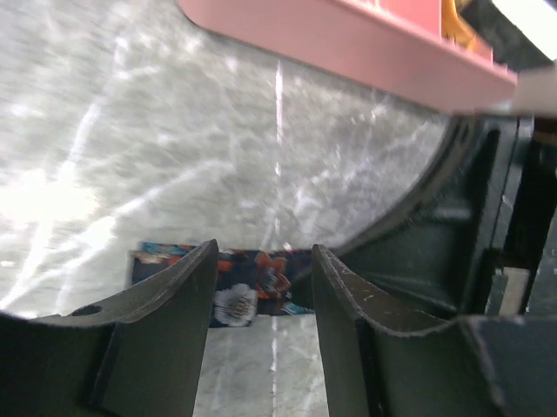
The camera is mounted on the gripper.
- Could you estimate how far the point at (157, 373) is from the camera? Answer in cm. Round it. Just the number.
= 8
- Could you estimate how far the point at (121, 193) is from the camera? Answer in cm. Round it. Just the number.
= 20
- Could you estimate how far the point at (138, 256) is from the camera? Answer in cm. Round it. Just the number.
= 19
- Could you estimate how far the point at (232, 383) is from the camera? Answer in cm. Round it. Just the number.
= 22
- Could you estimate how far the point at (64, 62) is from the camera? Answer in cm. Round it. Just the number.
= 19
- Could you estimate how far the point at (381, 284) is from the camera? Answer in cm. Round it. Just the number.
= 15
